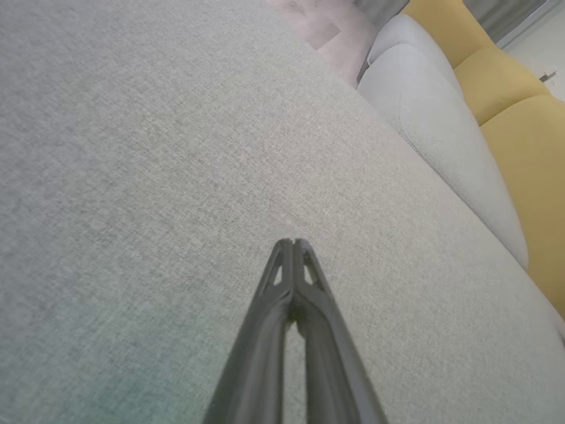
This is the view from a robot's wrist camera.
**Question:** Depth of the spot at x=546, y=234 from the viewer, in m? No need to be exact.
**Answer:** 0.77 meters.

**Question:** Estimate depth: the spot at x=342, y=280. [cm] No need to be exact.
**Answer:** 18 centimeters.

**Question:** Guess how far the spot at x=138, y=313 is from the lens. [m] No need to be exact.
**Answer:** 0.12 meters.

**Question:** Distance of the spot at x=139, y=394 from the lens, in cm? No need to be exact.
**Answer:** 11 centimeters.

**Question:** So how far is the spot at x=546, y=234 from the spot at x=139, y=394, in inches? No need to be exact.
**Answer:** 41 inches.

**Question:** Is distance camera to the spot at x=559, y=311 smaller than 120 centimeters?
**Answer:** Yes.

